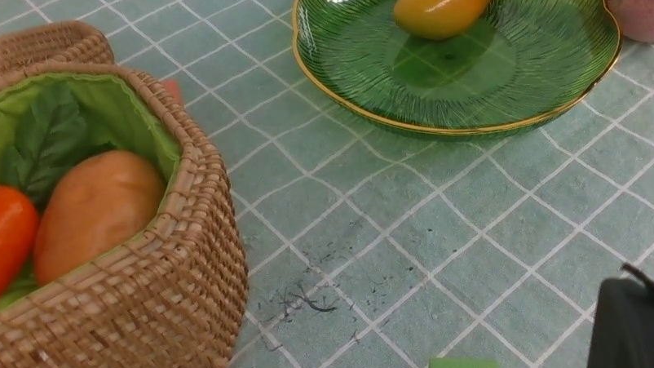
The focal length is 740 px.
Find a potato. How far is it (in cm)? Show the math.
Pixel: (107, 196)
Edge pixels: (36, 239), (158, 171)
Size in the image = √((158 − 36)² + (239 − 171)²) = 140 px
Real size ≈ 6.7 cm
Distance = focal length × real size / size in the image = 740 × 6.7 / 140 = 35.4 cm
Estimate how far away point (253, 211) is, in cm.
45.2
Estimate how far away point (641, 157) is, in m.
0.479
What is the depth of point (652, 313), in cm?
10.2
